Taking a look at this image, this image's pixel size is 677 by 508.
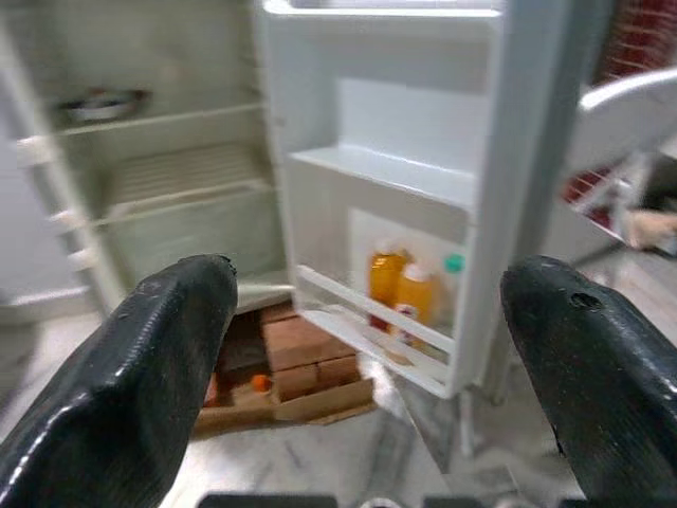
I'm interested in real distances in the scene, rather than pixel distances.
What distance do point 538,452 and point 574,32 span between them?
83.6cm

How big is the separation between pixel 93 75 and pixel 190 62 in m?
0.197

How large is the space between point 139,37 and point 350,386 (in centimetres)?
86.5

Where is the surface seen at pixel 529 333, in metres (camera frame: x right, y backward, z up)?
(0.040, -0.091, -0.017)

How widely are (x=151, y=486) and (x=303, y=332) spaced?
35.71 inches

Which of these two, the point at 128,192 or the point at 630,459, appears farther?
the point at 128,192

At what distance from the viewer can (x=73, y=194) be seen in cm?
77.2

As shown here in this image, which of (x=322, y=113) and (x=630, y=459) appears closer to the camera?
(x=630, y=459)

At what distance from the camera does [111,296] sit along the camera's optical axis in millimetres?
859

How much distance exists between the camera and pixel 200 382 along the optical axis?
8.2 cm

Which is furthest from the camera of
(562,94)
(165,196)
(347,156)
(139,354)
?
(165,196)

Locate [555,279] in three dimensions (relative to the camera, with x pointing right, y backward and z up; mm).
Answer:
(42, -85, -5)

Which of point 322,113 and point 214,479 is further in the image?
point 214,479

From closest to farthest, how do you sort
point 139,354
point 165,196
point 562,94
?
point 139,354 < point 562,94 < point 165,196

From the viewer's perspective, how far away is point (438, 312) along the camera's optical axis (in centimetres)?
66.9

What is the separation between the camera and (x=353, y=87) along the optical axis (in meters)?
0.613

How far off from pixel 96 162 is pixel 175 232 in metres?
0.234

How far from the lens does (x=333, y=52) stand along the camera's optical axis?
1.987 feet

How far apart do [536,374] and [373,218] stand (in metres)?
0.636

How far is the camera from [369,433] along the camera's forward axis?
0.963m

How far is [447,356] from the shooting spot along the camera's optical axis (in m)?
0.652

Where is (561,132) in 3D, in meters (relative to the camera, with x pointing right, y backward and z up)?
(0.235, -0.463, 0.131)

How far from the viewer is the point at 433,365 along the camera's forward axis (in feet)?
2.210
